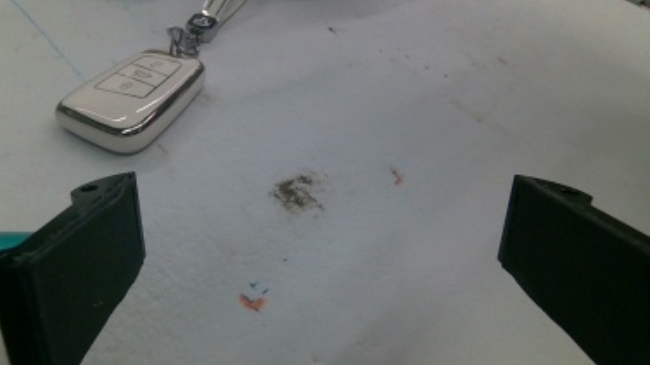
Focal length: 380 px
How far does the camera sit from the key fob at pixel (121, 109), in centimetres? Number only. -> 16.1
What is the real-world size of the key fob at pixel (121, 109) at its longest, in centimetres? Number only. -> 6.9
